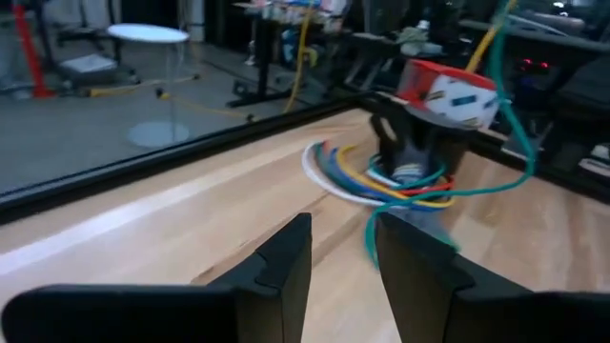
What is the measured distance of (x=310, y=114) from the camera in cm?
53.2

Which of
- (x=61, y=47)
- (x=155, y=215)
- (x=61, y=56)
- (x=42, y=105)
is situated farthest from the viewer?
(x=61, y=47)

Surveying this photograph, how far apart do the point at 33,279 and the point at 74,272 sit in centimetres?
2.2

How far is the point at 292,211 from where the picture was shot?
0.32 m

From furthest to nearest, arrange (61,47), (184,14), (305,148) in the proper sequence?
1. (184,14)
2. (61,47)
3. (305,148)

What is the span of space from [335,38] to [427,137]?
1.88 m

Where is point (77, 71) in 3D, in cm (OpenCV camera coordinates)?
(-201.0, -89.8, 266.6)

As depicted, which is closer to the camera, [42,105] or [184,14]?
[42,105]

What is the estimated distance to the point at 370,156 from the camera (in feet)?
1.50

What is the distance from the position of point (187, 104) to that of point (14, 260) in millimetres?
2779

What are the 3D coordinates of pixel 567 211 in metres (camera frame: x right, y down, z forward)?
(0.355, 0.050, 0.418)

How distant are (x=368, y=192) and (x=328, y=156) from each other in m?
0.10

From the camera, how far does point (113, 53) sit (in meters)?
3.17

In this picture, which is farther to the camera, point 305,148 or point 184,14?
point 184,14

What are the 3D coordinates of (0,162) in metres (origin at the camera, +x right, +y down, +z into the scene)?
(-1.625, -0.065, 1.619)

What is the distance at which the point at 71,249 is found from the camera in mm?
232

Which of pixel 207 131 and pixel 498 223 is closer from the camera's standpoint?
pixel 498 223

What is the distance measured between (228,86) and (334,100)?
3098mm

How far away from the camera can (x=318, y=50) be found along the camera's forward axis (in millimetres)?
3504

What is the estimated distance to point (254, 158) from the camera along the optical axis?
39.5cm

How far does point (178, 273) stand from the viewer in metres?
0.23

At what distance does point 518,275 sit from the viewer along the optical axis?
11.45 inches

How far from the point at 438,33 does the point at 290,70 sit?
215.5cm
